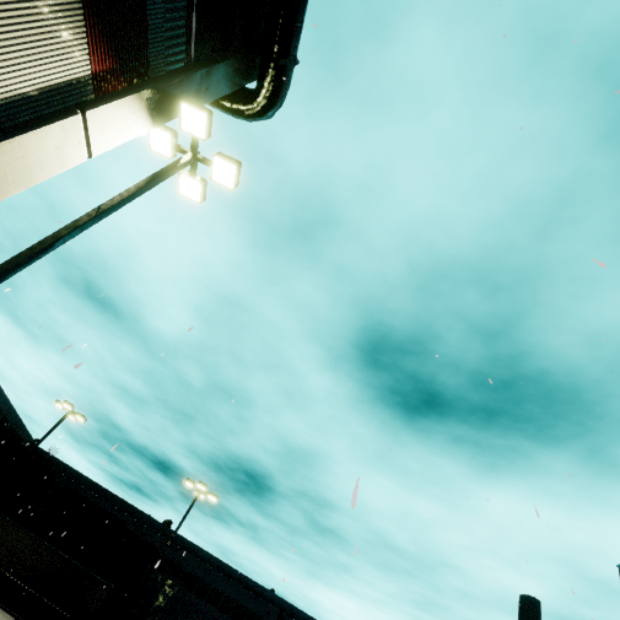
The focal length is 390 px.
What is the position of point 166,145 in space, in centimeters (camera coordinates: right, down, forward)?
(-352, -402, 925)

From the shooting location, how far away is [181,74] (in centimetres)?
845

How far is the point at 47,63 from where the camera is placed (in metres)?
5.81

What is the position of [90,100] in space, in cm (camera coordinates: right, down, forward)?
(-400, -382, 682)

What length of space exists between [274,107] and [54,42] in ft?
22.1

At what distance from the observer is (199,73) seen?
8958 mm

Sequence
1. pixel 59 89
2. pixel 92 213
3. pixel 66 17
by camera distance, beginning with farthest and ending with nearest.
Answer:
pixel 92 213, pixel 59 89, pixel 66 17

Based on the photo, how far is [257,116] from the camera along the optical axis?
38.6 feet

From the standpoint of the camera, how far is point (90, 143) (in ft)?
23.2

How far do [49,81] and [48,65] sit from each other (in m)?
0.24

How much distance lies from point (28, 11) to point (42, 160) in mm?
2105

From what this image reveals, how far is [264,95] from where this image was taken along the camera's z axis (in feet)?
36.7

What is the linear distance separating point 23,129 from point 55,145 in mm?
612

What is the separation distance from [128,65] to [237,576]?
165 ft

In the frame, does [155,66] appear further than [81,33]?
Yes

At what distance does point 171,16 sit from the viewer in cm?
758

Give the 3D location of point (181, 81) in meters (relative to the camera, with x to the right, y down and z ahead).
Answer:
(-2.94, -5.17, 8.51)

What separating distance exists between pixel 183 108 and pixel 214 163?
131cm

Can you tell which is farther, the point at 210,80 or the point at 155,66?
the point at 210,80

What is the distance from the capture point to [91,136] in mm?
7036

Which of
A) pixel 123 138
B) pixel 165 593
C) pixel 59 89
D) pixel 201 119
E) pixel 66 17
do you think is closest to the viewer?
pixel 66 17

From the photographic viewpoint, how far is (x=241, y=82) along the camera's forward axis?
1088cm
